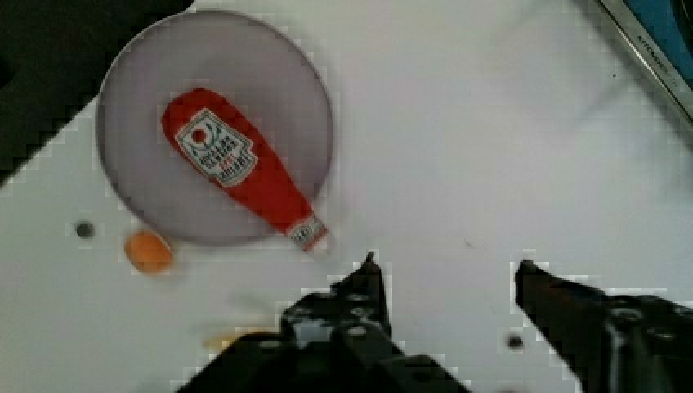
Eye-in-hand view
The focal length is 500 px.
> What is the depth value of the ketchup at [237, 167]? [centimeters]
46.9 cm
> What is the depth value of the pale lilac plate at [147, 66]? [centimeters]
47.0 cm
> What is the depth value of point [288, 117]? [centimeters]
49.6 cm
